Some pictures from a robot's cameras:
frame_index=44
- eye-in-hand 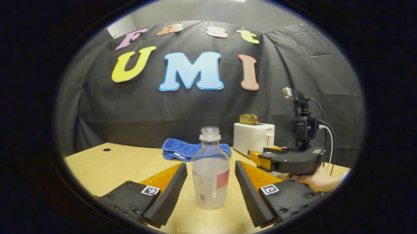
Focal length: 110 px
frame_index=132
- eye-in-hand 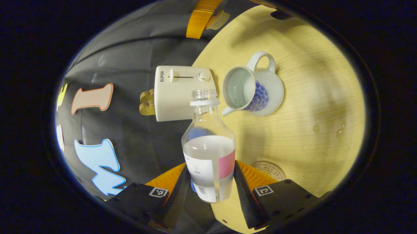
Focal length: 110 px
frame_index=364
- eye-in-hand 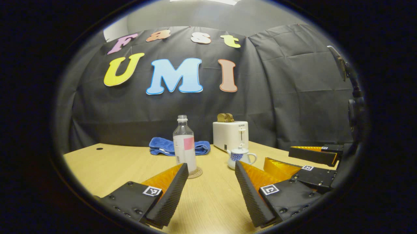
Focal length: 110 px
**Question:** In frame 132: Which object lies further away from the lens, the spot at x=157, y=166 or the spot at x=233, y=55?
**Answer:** the spot at x=157, y=166

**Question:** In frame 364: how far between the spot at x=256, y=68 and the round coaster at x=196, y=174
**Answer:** About 100.5 cm, straight-line.

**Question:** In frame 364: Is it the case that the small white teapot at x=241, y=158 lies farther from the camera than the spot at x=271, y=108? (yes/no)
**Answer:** no

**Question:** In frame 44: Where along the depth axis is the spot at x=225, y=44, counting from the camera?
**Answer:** Close to 57.5 cm.

